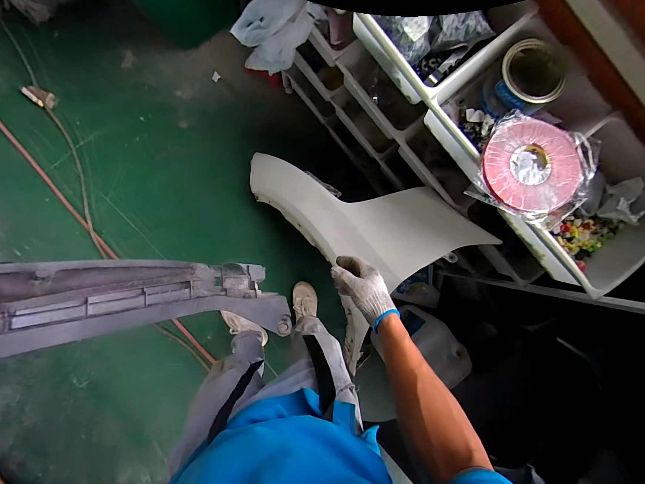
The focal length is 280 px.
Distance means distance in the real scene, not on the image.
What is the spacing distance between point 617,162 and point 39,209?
1.967 metres

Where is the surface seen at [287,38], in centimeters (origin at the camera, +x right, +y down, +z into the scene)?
(-9.6, -55.7, 77.1)

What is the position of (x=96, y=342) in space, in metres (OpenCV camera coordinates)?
(-0.990, 0.440, 1.236)

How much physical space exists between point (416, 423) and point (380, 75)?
2.591 ft

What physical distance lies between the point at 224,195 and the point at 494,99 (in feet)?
3.648

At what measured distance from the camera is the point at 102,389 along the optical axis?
1257mm

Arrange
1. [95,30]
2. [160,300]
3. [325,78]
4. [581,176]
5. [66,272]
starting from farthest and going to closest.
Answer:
[95,30] > [325,78] > [581,176] > [160,300] > [66,272]

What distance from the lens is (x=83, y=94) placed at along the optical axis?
4.097 feet

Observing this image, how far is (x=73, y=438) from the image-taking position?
4.065ft

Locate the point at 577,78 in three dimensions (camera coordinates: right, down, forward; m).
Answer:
(0.499, -0.320, 0.553)

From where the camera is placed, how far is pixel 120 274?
14.49 inches

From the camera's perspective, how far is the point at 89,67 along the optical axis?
1.239m

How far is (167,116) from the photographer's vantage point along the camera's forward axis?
1243 millimetres

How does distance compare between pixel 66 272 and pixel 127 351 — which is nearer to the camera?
pixel 66 272

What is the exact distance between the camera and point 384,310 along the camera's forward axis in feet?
1.568

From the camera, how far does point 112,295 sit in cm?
36.4

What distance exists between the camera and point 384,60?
61.5 centimetres

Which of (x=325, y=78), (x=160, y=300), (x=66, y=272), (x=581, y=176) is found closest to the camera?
(x=66, y=272)

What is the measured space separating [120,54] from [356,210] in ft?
4.190

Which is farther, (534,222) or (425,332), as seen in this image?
(425,332)

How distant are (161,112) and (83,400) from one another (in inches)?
51.66

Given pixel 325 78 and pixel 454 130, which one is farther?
pixel 325 78

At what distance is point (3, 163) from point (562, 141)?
195.4cm
